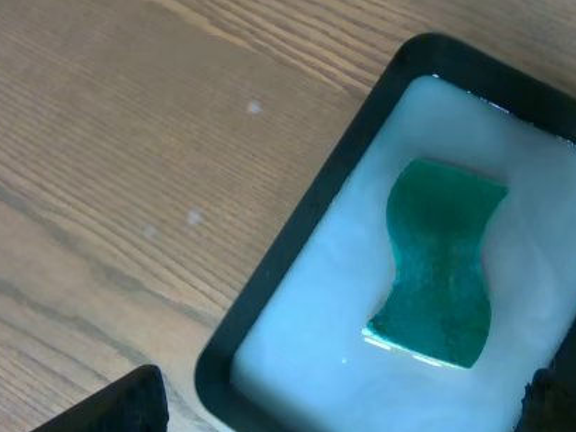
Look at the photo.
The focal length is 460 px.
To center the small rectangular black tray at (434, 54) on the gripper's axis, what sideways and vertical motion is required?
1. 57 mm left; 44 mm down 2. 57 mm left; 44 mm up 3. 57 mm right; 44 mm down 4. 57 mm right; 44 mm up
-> 4.
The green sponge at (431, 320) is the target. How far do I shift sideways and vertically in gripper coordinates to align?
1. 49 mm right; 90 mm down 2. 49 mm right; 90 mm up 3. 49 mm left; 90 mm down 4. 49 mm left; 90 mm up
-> 1.
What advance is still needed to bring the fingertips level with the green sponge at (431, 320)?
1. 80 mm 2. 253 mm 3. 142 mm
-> 3.
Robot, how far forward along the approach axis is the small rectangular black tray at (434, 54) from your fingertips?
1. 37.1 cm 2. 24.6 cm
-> 2.
